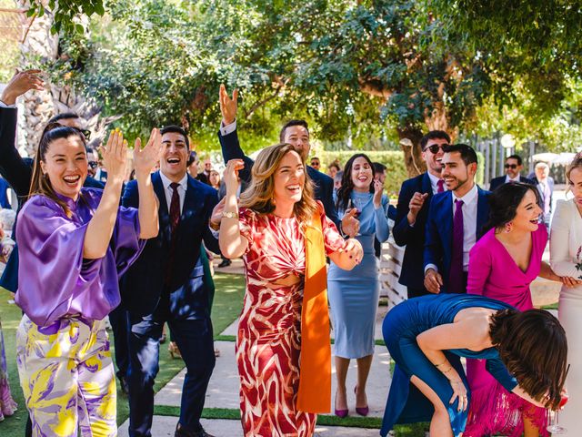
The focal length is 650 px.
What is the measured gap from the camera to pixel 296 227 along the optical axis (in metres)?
3.88

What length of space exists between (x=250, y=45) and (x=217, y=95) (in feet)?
3.44

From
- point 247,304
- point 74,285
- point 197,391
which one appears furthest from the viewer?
point 197,391

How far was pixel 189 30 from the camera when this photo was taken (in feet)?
38.2

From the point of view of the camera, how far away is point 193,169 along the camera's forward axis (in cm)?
1102

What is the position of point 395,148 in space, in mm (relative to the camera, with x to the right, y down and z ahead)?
(6363, -4251, 39750)

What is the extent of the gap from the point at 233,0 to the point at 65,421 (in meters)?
9.79

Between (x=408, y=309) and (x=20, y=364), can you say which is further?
(x=408, y=309)

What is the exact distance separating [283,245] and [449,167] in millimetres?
1708

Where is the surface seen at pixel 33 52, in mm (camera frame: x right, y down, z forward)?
(-4741, -3052, 11961)

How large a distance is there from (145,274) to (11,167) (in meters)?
1.08

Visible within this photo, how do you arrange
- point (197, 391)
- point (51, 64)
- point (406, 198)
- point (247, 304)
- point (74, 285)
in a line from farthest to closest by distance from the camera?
1. point (51, 64)
2. point (406, 198)
3. point (197, 391)
4. point (247, 304)
5. point (74, 285)

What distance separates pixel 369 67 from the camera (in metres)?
11.2

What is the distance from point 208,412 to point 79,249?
9.03 feet

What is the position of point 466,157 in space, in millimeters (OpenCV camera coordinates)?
(1307, -449, 4832)

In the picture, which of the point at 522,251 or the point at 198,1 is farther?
the point at 198,1

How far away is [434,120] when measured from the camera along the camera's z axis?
36.0ft

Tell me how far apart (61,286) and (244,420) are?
1.36 metres

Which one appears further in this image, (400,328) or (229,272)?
(229,272)

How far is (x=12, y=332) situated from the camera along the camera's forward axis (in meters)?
8.30

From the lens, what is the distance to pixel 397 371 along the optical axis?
4203mm

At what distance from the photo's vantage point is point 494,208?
4.39m

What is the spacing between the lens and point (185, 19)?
478 inches
